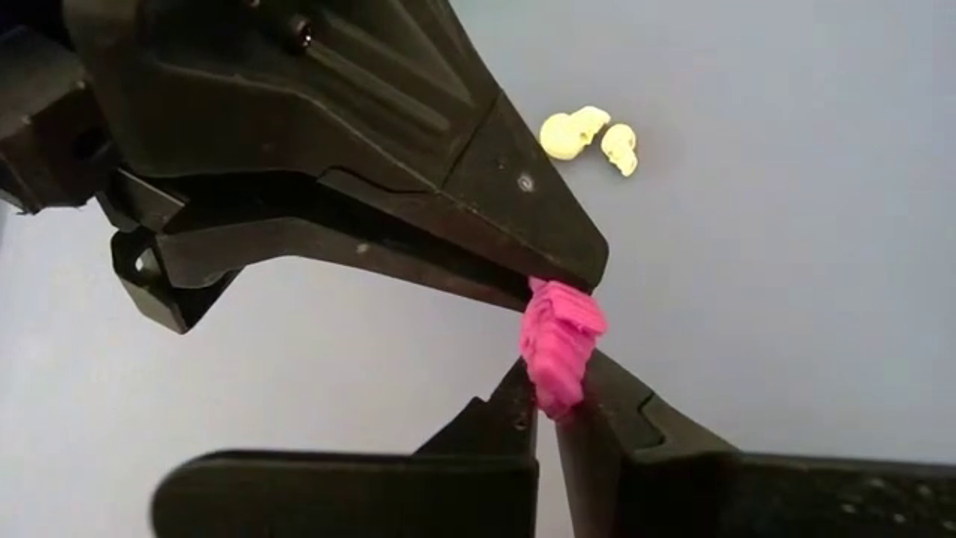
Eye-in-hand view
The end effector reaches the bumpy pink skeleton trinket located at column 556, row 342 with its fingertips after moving 0.2 inches right, 0.5 inches up and 0.6 inches back.
